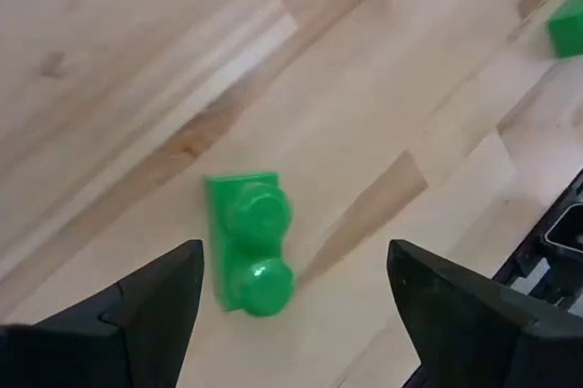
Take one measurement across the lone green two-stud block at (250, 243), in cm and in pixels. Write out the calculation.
Real size ≈ 6.4 cm
Edges: (245, 174), (256, 316)
Size in pixels = √((256 − 245)² + (316 − 174)²) = 142 px
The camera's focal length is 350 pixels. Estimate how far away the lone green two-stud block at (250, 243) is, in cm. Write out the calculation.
Depth = focal length × real size / size in pixels = 350 × 6.4 / 142 = 15.8 cm
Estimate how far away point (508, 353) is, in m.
0.06
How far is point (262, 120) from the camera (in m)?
0.18
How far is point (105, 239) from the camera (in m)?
0.16
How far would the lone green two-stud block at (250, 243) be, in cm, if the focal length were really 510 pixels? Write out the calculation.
Depth = focal length × real size / size in pixels = 510 × 6.4 / 142 = 23.0 cm
